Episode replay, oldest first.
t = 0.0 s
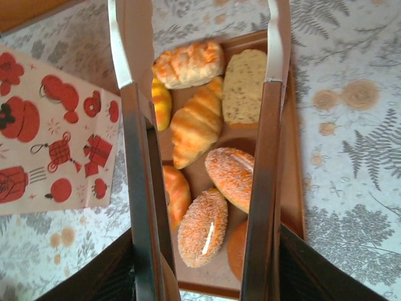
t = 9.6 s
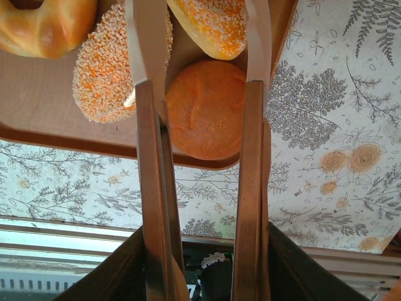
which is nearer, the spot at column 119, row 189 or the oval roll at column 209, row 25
oval roll at column 209, row 25
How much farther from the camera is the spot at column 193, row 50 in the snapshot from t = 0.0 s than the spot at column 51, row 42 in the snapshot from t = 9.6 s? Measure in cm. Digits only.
18.2
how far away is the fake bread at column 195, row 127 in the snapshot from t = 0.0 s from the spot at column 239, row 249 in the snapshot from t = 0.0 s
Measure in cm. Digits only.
17.0
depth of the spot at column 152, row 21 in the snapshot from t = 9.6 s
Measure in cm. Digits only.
10.6
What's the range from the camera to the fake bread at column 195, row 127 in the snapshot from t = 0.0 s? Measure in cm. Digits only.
34.4
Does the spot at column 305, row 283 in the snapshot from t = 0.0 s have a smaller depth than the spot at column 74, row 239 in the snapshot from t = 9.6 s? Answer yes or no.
yes
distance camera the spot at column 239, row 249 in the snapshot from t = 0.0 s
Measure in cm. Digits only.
30.1
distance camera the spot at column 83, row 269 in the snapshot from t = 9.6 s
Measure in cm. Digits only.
32.7
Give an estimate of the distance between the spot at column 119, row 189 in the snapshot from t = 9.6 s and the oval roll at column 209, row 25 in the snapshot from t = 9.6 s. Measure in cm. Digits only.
20.0
